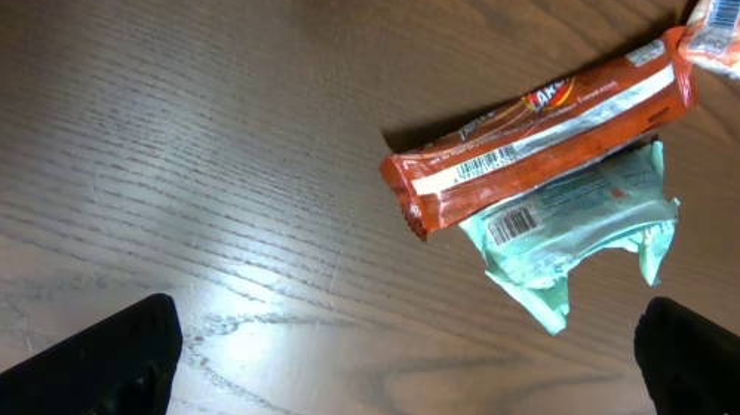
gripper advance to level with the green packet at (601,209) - 136 mm
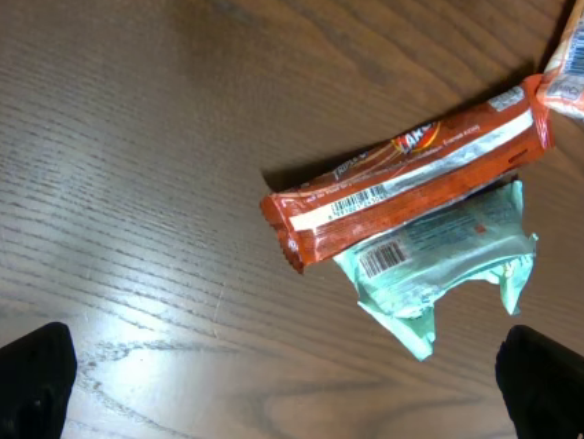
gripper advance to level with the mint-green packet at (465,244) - 136 mm
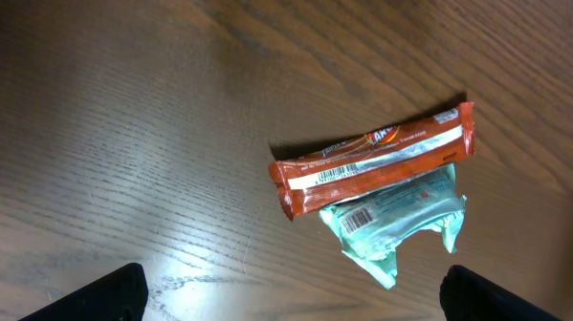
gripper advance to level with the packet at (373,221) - 133 mm
